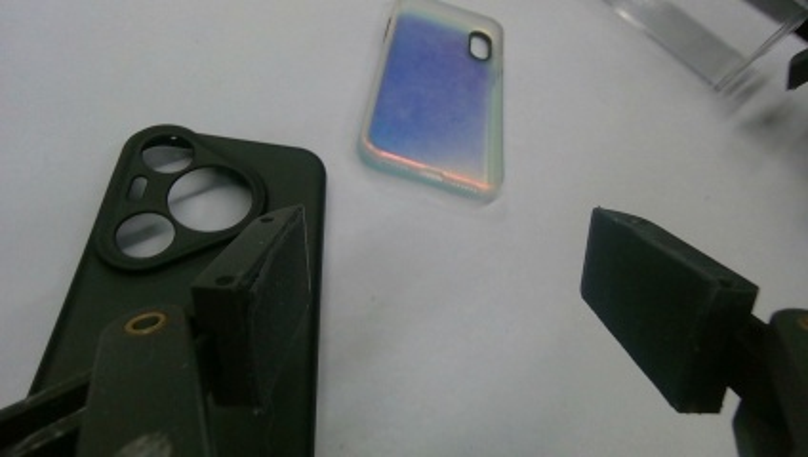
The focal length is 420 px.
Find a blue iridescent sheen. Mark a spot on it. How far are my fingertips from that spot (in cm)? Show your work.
Where the fingertips would meet: at (440, 236), depth ≈ 11.2 cm
Blue iridescent sheen: at (433, 101), depth ≈ 23.2 cm
Ahead = object depth - fingertip depth = 23.2 - 11.2 = 12.0 cm
Right of the fingertips ≈ 0.7 cm
Down from the fingertips ≈ -7.3 cm
Total distance = √(ahead² + right² + down²) = √(12.0² + 0.7² + (-7.3)²) = 14.1 cm
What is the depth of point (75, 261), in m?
0.14
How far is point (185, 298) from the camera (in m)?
0.14
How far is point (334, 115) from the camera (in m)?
0.21
